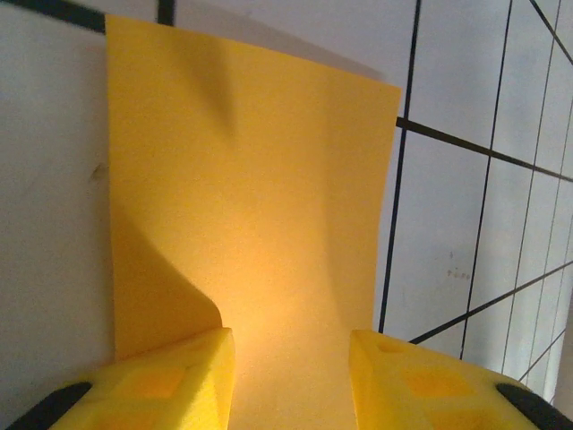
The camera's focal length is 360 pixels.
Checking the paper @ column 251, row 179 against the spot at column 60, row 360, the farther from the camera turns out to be the paper @ column 251, row 179.
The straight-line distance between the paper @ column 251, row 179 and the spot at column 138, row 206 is 1.2 inches.
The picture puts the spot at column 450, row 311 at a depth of 7.9 inches.
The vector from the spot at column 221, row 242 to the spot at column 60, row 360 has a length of 1.6 inches.
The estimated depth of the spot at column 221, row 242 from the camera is 3.5 inches.
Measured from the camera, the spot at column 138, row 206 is 2.9 inches away.
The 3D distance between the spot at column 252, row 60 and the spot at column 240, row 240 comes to 1.8 inches.
